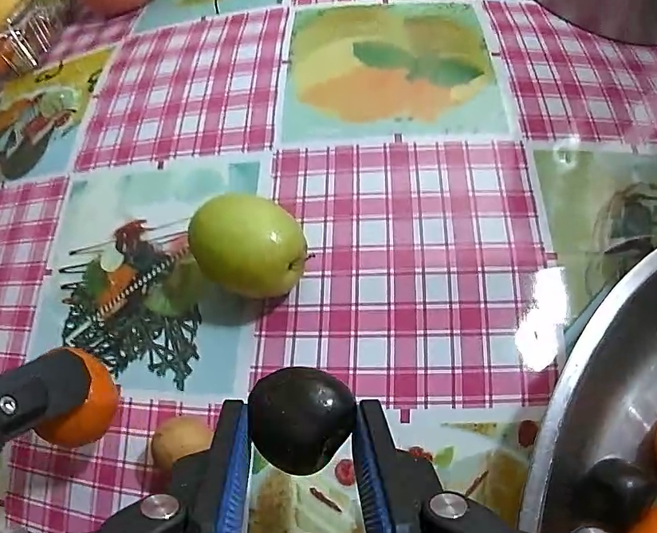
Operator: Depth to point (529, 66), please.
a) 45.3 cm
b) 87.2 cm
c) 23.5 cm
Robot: c) 23.5 cm
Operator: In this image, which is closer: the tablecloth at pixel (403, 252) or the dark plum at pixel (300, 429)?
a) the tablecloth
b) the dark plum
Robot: b) the dark plum
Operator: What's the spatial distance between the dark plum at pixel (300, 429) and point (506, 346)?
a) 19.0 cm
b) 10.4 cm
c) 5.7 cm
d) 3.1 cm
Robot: b) 10.4 cm
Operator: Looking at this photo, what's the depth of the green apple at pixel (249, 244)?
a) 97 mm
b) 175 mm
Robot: b) 175 mm
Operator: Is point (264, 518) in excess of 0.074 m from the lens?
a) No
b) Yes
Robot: b) Yes
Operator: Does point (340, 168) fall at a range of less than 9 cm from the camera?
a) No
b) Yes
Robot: a) No
